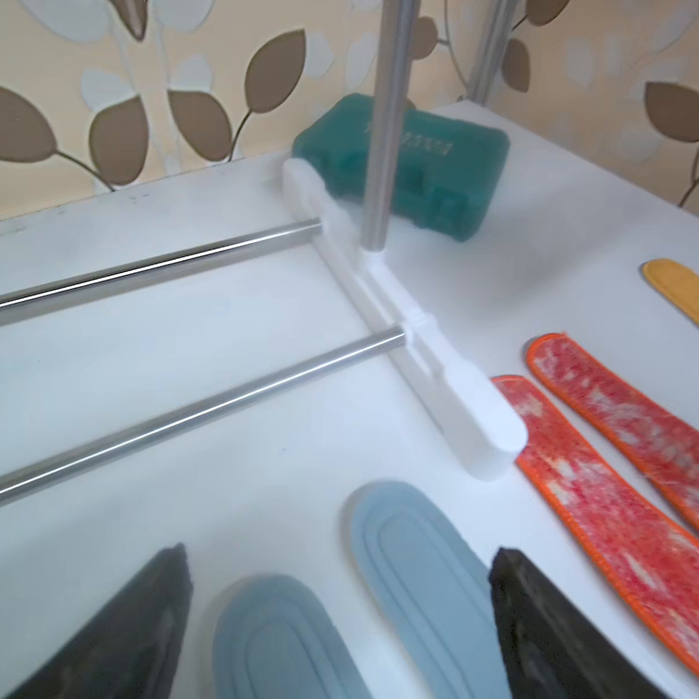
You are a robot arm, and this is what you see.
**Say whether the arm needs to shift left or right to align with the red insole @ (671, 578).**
right

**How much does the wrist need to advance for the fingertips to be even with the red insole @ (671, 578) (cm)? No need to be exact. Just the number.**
9

